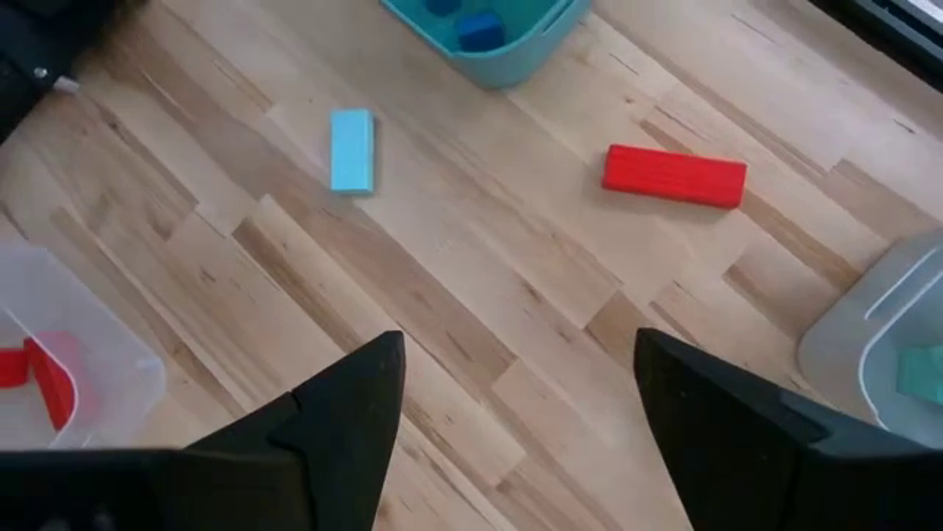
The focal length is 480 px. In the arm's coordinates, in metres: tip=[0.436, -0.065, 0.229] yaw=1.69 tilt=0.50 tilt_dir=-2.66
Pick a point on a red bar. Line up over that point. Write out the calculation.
Red bar: pixel (677, 174)
Going straight down, the gripper lands at: (560, 327)
Gap right in the image ≈ 0.080 m
Gap up in the image ≈ 0.102 m
Image right, in the arm's axes = (cos(yaw), sin(yaw)) = (cos(1.69), sin(1.69)) = (-0.119, 0.993)
Image up, in the arm's axes = (-sin(yaw), cos(yaw)) = (-0.993, -0.119)
Move = gap right × image right + gap up × image up = 0.080 × (-0.119, 0.993) + 0.102 × (-0.993, -0.119) = (-0.111, 0.067) m
New position = tip + move = (0.436, -0.065) + (-0.111, 0.067) = (0.325, 0.002) m
Length of the move = √((-0.111)² + 0.067²) = 0.130 m
Lined up before moving (within 0.02 m)? 0.130 ≥ 0.02, so no
